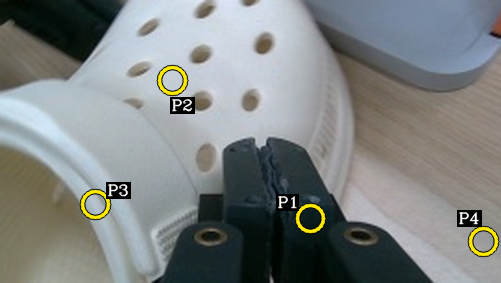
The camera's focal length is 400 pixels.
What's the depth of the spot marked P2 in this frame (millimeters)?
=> 122 millimetres
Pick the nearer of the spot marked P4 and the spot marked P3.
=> the spot marked P3
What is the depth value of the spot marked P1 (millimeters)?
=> 78 millimetres
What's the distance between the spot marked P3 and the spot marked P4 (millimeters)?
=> 141 millimetres
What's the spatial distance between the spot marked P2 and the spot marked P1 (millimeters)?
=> 65 millimetres
